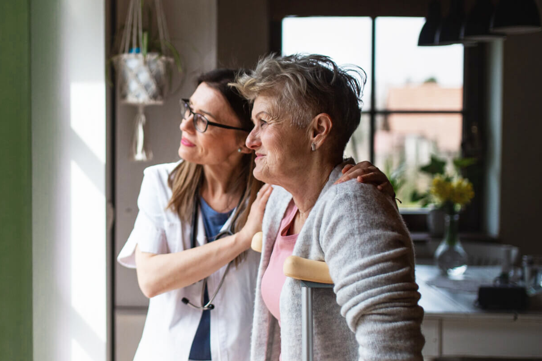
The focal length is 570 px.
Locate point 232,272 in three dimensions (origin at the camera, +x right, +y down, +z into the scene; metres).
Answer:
(-0.12, 0.28, 1.72)

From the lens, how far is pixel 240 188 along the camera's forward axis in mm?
1770

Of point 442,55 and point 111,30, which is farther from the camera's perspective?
point 442,55

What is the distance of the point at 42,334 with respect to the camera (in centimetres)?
195

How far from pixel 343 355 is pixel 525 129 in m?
3.88

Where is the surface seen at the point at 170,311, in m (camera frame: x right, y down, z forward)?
(-0.30, 0.39, 1.69)

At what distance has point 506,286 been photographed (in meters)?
2.63

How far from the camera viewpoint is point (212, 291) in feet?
5.63

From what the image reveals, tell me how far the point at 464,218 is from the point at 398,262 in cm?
408

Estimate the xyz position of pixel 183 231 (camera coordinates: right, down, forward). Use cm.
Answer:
(-27, 15, 173)

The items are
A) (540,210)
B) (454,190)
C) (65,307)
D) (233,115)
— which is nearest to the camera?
(233,115)

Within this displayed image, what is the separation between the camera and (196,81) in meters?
2.36

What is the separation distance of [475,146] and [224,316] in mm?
3608

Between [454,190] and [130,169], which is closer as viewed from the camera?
[130,169]

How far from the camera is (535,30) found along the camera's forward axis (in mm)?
2843

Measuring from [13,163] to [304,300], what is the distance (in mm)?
988

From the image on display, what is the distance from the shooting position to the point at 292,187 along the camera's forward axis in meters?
1.38

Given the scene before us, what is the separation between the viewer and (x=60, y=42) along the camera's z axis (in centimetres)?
201

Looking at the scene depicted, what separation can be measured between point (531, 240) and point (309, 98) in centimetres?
391

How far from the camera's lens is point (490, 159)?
15.5ft

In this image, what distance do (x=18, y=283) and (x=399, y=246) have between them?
1222 mm

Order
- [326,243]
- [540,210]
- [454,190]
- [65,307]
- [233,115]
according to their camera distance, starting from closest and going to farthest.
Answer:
[326,243] → [233,115] → [65,307] → [454,190] → [540,210]

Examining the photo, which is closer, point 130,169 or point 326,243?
point 326,243
